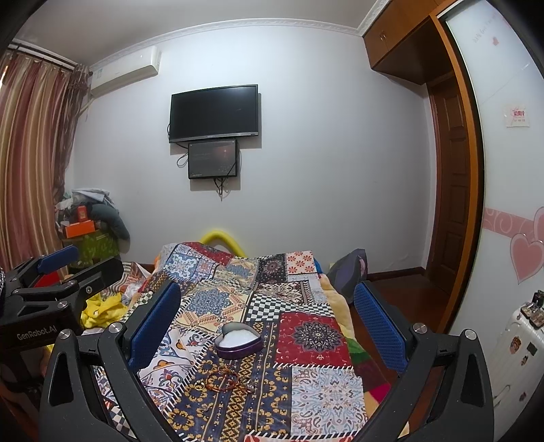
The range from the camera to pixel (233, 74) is 55.4 in.
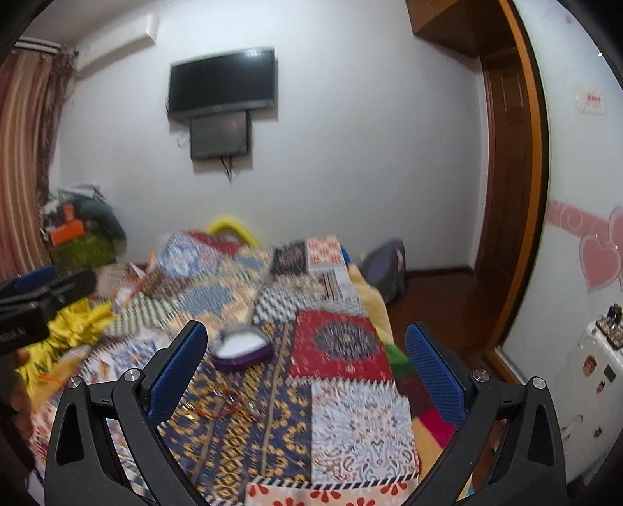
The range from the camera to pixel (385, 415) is 9.2 in.
